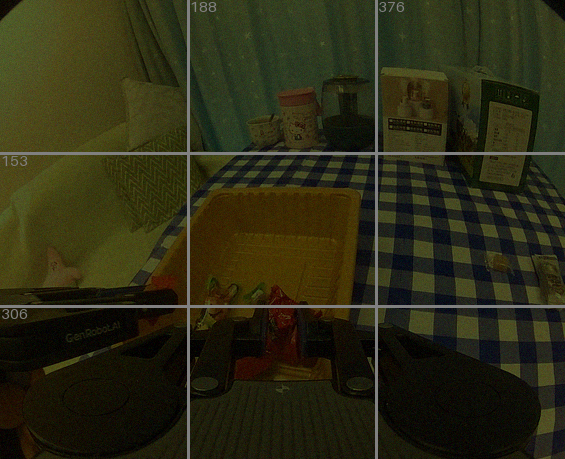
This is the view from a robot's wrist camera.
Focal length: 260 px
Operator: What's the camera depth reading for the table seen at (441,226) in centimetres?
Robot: 33.0 cm
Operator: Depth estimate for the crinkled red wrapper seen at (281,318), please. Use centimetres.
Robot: 13.1 cm
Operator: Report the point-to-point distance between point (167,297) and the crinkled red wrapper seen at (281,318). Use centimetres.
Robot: 10.3 cm
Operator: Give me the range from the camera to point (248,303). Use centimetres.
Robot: 29.6 cm
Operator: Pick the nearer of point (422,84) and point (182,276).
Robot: point (182,276)
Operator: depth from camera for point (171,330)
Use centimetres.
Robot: 8.4 cm
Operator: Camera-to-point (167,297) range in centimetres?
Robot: 18.6 cm
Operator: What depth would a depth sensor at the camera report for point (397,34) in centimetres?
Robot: 53.7 cm
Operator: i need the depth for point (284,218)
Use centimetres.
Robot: 36.4 cm
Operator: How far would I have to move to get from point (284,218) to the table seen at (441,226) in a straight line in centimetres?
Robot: 23.0 cm
